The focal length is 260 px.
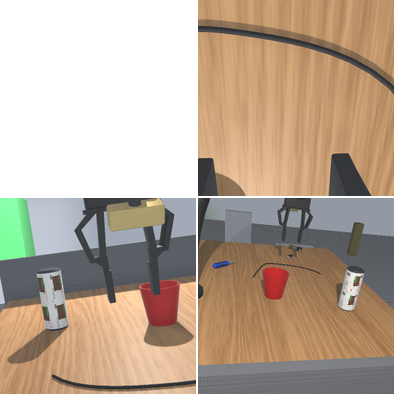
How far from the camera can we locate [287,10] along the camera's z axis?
0.207 m

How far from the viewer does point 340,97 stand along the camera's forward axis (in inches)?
9.45

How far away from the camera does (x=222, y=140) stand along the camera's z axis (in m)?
0.250

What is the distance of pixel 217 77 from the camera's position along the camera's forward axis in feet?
0.735

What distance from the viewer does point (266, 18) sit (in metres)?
0.208

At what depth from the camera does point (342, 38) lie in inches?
8.62

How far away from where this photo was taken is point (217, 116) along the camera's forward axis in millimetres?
239

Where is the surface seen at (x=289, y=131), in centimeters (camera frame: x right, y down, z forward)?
(-0.6, 3.2, 25.0)

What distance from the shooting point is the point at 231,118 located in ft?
0.790

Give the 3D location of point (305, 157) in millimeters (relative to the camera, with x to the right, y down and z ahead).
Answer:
(10, 60, 264)

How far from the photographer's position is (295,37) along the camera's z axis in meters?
0.216

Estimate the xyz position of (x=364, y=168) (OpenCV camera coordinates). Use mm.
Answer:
(70, 72, 273)
